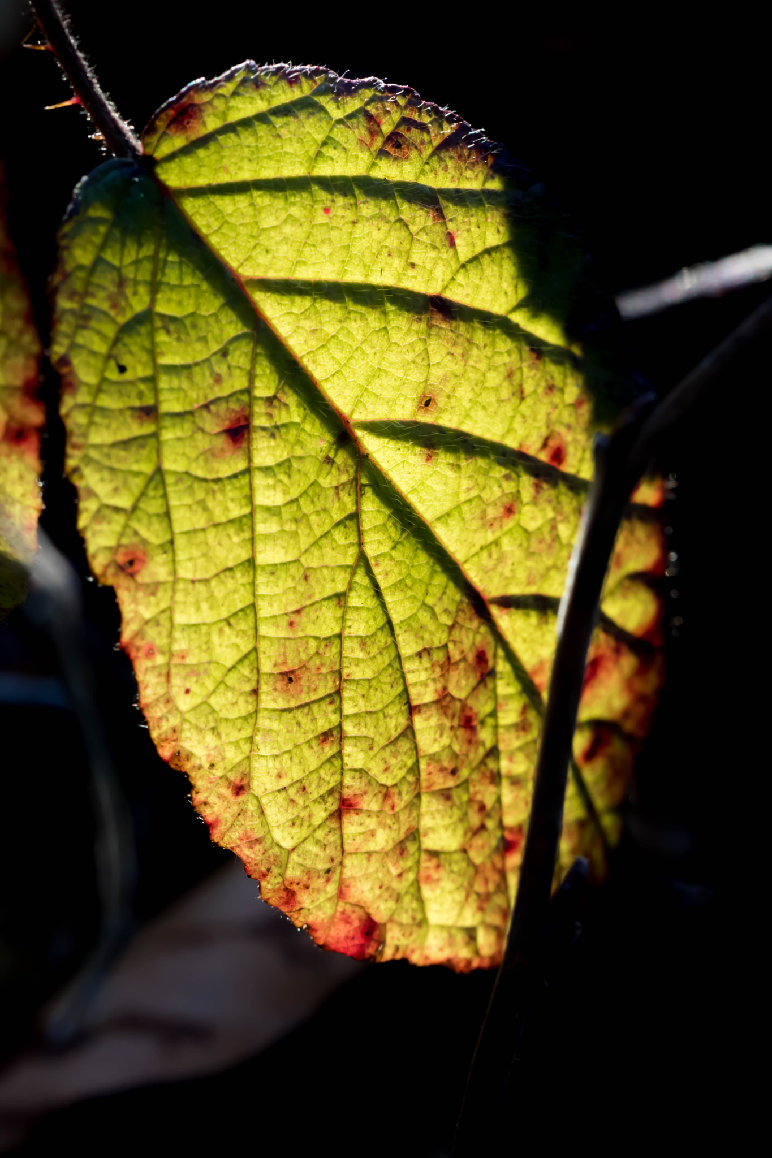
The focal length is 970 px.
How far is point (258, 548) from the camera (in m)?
0.067
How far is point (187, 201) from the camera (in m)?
0.066
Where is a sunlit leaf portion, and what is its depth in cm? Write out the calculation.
Location: (346, 495)
Opposite edges: (249, 64), (457, 967)
Apparent size = sqrt((457 - 249)**2 + (967 - 64)**2) = 927 px
True size ~ 6.5 cm
Distance = focal length * true size / apparent size = 970 * 6.5 / 927 = 6.8 cm
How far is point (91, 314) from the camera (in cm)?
6.1
